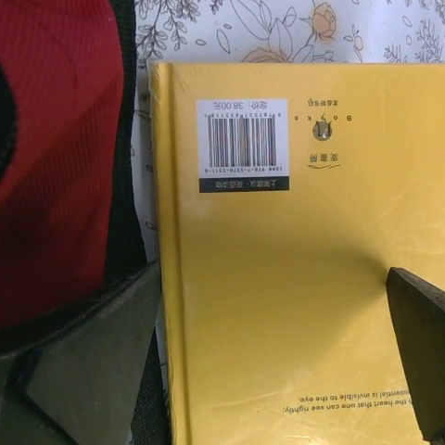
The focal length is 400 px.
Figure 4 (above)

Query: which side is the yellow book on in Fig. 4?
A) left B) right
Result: B)
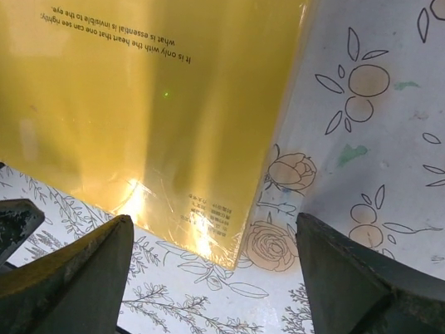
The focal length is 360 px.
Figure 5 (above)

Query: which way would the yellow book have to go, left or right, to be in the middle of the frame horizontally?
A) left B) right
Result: B)
